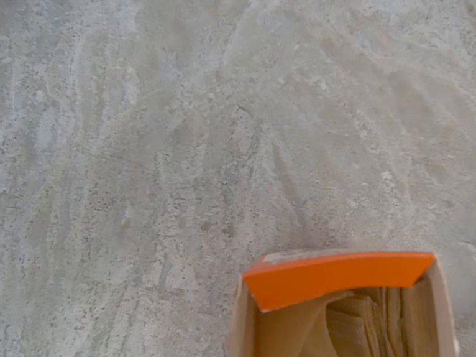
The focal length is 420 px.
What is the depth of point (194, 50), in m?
0.247
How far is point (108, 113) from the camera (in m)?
0.246
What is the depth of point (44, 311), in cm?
23.6
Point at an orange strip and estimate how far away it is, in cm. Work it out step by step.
Position in the image: (283, 284)
Endpoints: (248, 287), (433, 255)
Span in pixels = sqrt((433 - 248)**2 + (287 - 255)**2) = 188 px
True span ~ 5.1 cm
Distance from the camera = focal length * true span / span in pixels = 420 * 5.1 / 188 = 11.4 cm
